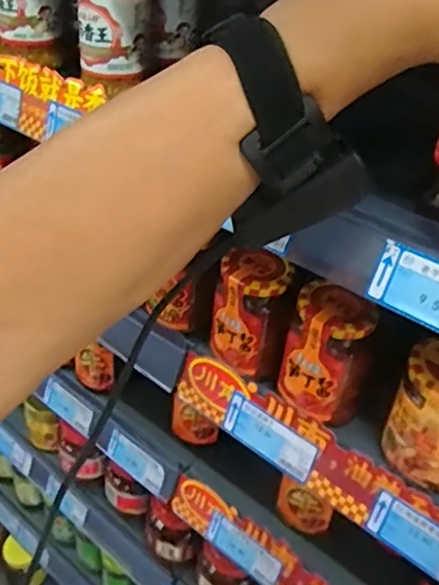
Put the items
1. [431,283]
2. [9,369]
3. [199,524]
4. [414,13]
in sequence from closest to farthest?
[414,13], [9,369], [431,283], [199,524]

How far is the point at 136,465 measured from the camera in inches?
27.46

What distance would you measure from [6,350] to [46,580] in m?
1.211

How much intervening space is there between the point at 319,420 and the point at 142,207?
29.4cm

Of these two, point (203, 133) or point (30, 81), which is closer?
point (203, 133)

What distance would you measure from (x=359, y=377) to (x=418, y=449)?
63mm

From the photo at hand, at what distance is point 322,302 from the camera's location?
1.455 ft

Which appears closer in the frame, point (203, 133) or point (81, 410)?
point (203, 133)

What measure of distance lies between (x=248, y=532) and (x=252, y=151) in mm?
478

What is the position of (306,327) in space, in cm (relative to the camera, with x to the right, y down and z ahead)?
(6.3, 2.5, 43.8)

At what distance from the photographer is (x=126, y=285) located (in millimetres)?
254

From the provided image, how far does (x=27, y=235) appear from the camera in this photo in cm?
22.9

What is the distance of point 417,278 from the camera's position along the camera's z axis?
34.8 centimetres

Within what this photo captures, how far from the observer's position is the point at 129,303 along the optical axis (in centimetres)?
26.7

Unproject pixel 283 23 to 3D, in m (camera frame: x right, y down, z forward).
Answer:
(0.026, -0.106, 0.223)

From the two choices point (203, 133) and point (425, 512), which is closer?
point (203, 133)

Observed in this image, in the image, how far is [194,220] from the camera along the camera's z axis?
24.7 cm

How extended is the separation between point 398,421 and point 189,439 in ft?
0.942

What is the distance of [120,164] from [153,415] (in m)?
0.479

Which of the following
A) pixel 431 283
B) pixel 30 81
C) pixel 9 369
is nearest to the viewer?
pixel 9 369

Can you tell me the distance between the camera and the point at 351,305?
445 mm

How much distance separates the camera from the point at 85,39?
0.439m

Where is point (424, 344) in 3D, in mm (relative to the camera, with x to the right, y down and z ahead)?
(147, 36, 432)
